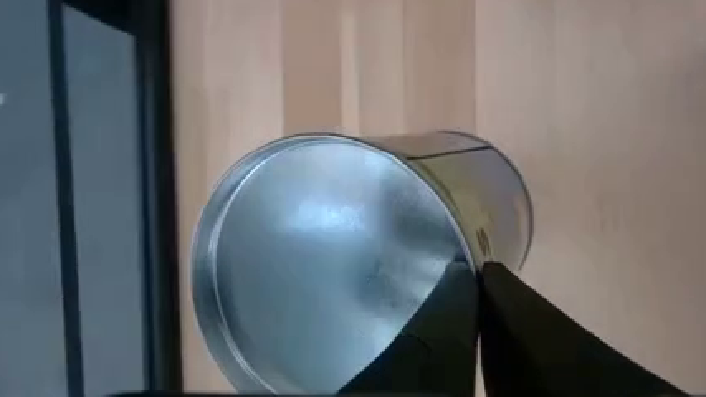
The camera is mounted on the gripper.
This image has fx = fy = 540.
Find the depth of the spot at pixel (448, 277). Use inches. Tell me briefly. Roughly 3.8 inches.
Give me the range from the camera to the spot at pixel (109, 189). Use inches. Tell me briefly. Depth: 65.1 inches.
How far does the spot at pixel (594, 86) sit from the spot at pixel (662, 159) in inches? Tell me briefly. Roughly 2.2 inches.
